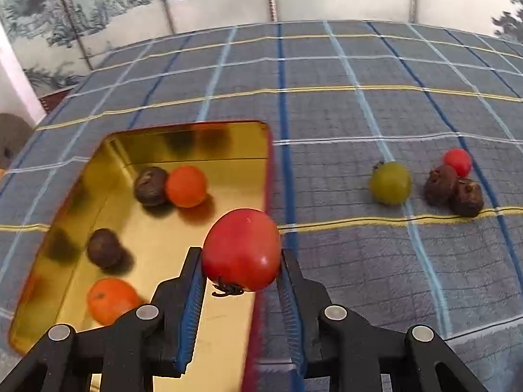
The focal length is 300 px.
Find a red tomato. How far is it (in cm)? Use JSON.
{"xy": [240, 250], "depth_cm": 9.9}
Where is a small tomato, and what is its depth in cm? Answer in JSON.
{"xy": [457, 161], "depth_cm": 22.3}
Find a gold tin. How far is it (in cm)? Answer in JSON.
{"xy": [123, 161], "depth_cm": 31.2}
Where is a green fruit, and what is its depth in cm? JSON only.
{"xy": [390, 183], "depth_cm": 21.8}
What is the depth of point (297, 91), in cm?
38.0
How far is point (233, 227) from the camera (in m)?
0.11
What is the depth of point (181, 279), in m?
0.09
